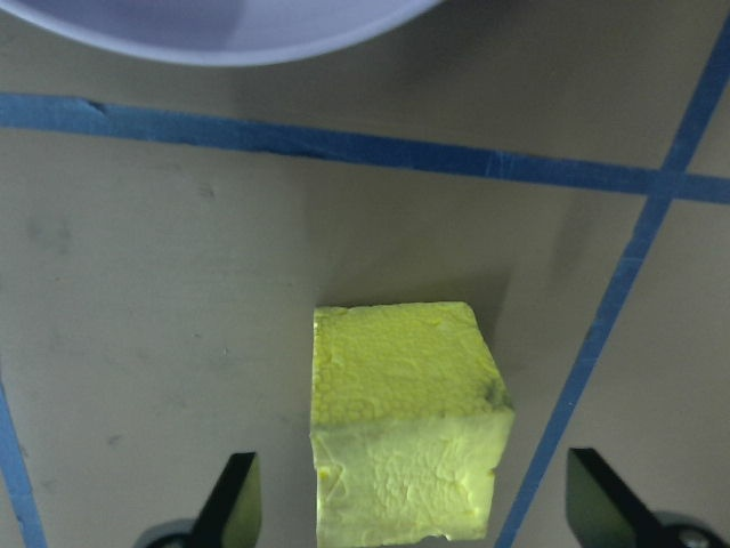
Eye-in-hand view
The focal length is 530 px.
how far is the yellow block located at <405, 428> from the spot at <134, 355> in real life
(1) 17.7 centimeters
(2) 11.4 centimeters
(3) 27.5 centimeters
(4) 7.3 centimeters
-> 2
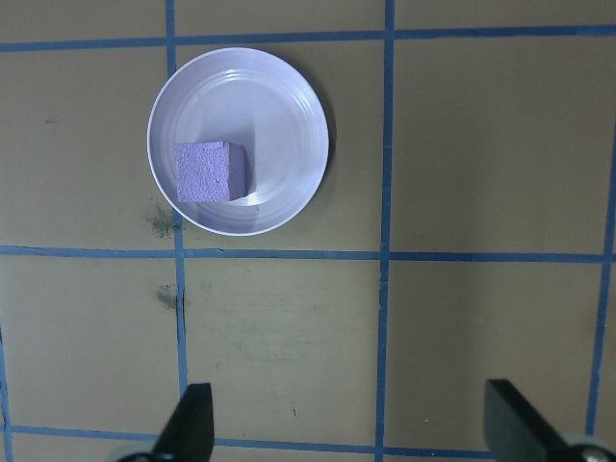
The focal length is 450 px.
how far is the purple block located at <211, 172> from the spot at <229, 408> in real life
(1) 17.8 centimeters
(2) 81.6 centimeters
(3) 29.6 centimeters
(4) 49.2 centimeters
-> 3
